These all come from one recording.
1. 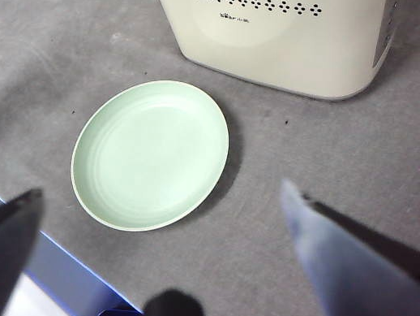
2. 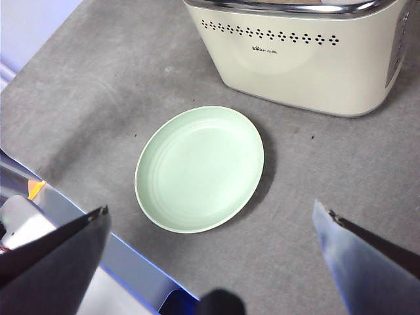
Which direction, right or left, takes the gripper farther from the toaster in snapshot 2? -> left
